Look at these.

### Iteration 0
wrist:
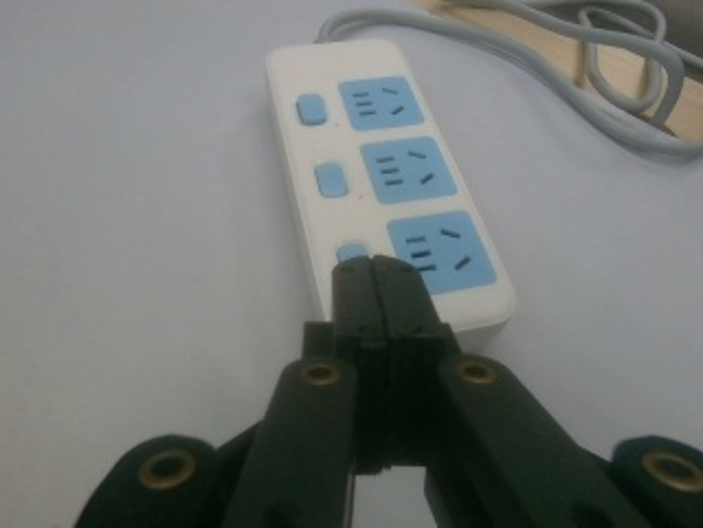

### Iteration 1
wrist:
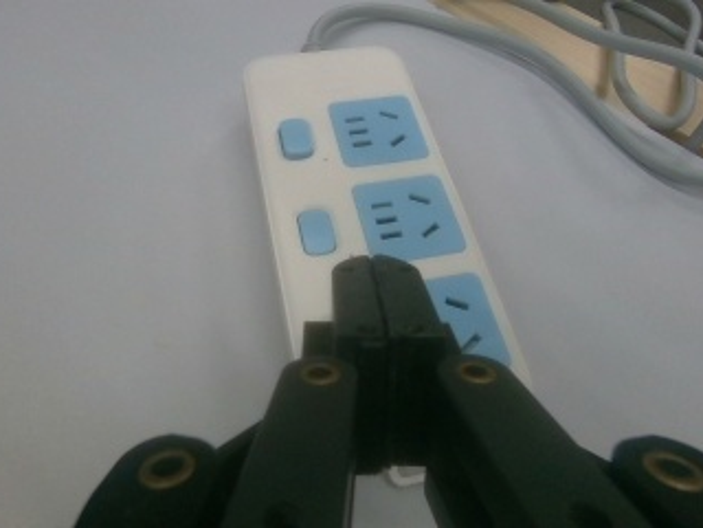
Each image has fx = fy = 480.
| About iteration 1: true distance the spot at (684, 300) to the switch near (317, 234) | 15.8 cm |

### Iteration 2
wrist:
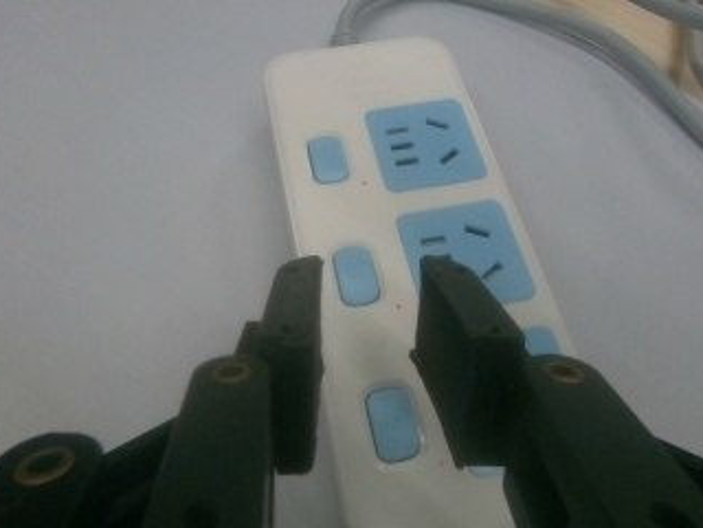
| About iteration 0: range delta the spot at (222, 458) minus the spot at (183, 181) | -16.7 cm |
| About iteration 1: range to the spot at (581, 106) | 25.5 cm |
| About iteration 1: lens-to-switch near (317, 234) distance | 16.6 cm |
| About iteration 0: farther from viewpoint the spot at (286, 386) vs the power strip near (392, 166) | the power strip near (392, 166) |
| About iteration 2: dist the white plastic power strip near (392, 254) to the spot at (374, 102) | 5.9 cm |
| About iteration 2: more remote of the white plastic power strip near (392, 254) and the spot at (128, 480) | the white plastic power strip near (392, 254) |
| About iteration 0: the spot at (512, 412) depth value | 6.4 cm |
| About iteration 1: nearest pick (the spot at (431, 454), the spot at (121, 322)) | the spot at (431, 454) |
